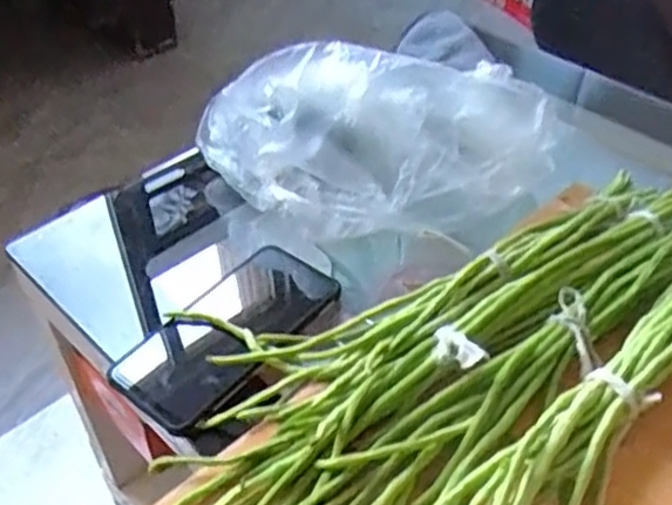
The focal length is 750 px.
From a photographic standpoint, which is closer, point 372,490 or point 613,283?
point 372,490

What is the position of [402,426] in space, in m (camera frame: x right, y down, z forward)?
(0.040, 0.105, 0.449)

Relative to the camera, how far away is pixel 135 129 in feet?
5.336

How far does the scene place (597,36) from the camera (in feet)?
4.427

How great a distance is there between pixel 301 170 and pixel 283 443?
10.62 inches

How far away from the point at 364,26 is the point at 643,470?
1.606m

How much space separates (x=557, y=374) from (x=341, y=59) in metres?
0.278

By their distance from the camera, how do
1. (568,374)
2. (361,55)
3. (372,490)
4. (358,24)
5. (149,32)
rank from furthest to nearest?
(358,24) > (149,32) > (361,55) > (568,374) > (372,490)

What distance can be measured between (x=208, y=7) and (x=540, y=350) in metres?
1.545

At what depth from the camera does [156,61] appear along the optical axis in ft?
5.592

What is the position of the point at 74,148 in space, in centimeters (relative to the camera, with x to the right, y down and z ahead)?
(-54.4, -21.6, 155.2)

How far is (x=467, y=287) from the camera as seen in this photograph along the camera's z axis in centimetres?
51.8

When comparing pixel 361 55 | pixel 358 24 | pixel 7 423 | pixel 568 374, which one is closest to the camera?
pixel 568 374

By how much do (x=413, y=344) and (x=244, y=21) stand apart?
4.935 ft

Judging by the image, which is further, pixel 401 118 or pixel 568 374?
pixel 401 118

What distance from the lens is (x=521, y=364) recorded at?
1.549ft

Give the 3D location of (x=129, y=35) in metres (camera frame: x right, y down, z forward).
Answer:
(-0.463, -0.486, 1.677)

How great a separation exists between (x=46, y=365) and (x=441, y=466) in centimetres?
79.7

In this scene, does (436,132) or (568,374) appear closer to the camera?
(568,374)

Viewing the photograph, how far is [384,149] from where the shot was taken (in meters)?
0.603

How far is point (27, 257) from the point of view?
24.56 inches

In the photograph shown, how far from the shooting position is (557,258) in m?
0.541

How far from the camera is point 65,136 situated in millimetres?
1558
